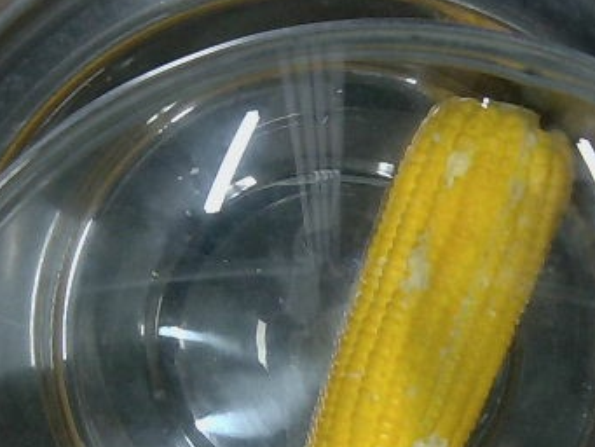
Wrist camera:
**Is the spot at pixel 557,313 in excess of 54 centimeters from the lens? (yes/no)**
no

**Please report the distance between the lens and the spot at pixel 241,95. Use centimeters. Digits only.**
19.4

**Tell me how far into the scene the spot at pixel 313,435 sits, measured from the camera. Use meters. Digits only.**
0.252

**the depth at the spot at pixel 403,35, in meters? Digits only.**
0.194

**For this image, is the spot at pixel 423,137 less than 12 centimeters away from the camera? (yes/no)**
no

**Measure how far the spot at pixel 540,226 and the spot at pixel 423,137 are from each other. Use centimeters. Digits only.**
4.3

